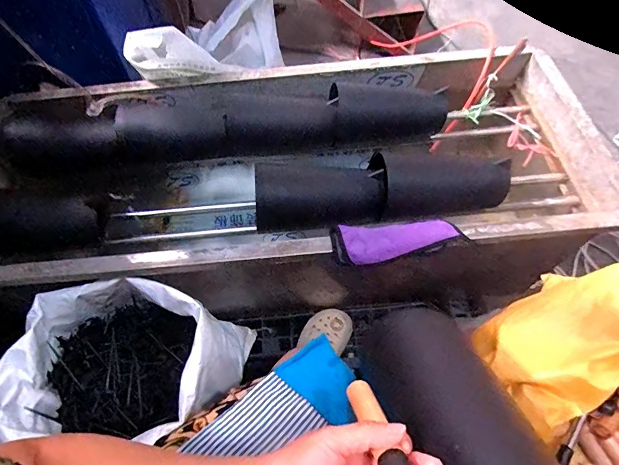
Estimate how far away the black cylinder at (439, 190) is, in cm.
74.0
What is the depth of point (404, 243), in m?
0.661
